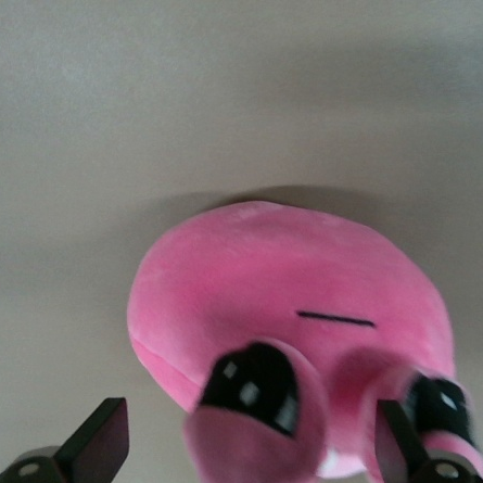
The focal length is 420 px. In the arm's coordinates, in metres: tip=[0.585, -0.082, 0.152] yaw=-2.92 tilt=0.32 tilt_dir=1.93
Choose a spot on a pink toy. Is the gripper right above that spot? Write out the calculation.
Pink toy: pixel (278, 317)
Where the gripper would land: (253, 265)
Gap right in the image ≈ 0.012 m
Gap up in the image ≈ 0.030 m (measured in the arm's xy plane; from this camera angle, the point appears below the landing spot)
Image right, in the arm's axes = (cos(yaw), sin(yaw)) = (cos(-2.92), sin(-2.92)) = (-0.976, -0.220)
Image up, in the arm's axes = (-sin(yaw), cos(yaw)) = (0.220, -0.976)
Move = gap right · image right + gap up · image up = 0.012 · (-0.976, -0.220) + 0.030 · (0.220, -0.976) = (-0.005, -0.032) m
Goal = tip + move = (0.585, -0.082) + (-0.005, -0.032) = (0.580, -0.114) m
Length of the move = √((-0.005)² + (-0.032)²) = 0.032 m
Lined up (within 0.02 m)? 0.032 ≥ 0.02, so no
